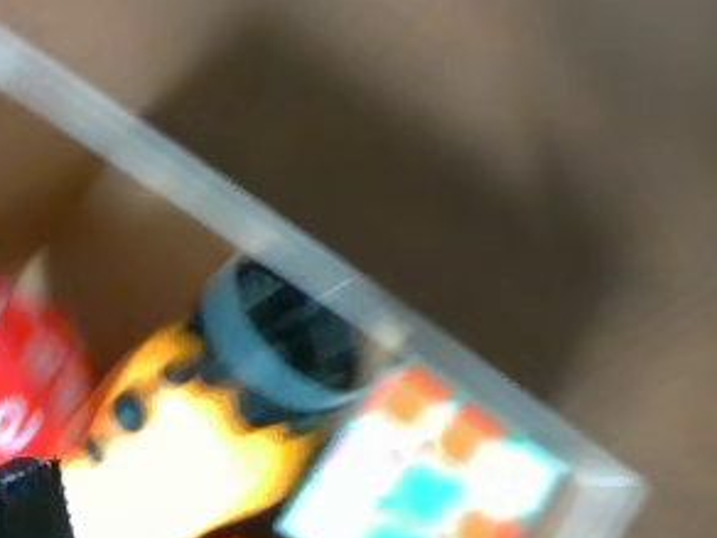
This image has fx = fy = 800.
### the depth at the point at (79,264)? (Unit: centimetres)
29 cm

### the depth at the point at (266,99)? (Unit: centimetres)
29 cm

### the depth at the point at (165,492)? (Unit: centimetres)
22 cm

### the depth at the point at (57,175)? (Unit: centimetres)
27 cm

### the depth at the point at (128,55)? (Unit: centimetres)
30 cm

